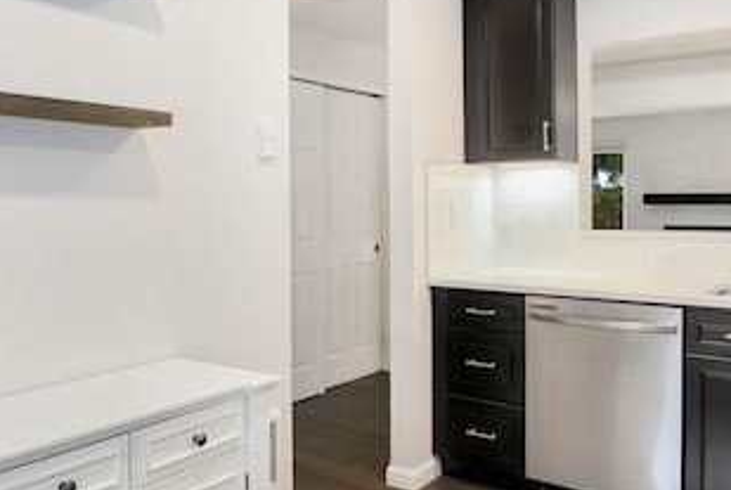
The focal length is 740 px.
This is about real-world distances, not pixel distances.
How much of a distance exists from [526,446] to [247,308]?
162 cm

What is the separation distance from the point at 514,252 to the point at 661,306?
1108mm

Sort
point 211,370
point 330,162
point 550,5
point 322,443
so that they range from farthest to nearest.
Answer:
point 330,162 > point 322,443 > point 550,5 > point 211,370

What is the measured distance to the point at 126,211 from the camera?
2148mm

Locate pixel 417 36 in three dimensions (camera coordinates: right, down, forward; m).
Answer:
(0.25, -1.00, 3.49)

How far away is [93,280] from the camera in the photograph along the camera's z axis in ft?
6.77

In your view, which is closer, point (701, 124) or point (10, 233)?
point (10, 233)

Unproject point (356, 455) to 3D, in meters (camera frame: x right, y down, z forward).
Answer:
(-0.06, 1.10, 4.07)

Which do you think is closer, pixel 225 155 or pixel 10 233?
pixel 10 233

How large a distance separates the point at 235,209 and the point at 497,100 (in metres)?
1.81

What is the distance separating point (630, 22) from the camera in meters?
3.72

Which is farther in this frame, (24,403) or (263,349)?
(263,349)

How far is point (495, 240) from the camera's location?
13.8 ft

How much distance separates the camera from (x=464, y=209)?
13.1ft

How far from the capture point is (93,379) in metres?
2.05

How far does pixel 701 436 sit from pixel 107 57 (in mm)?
2660

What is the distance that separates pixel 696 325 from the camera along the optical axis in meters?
3.09

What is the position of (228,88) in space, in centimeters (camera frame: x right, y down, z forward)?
(-47, -53, 245)

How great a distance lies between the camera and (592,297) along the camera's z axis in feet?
10.8

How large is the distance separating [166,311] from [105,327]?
0.23m

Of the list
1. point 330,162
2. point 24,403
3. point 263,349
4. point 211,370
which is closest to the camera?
point 24,403

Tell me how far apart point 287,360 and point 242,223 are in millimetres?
555

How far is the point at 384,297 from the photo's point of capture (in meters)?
6.01
